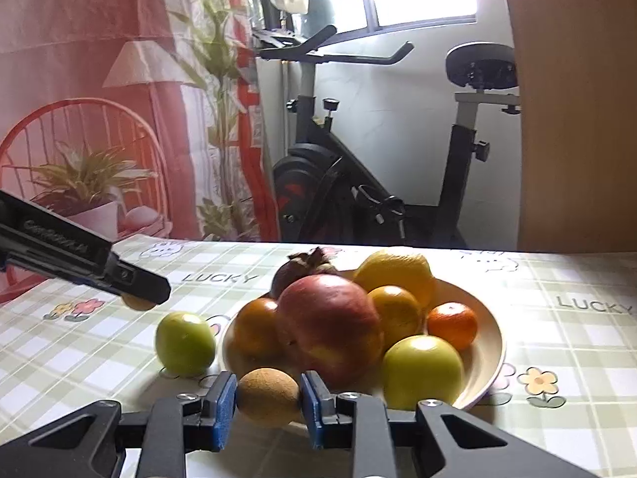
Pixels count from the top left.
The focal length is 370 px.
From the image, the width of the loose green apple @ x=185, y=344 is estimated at 0.044 meters.
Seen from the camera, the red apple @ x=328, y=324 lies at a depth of 0.200 meters.
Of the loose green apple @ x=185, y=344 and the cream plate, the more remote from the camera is the loose green apple.
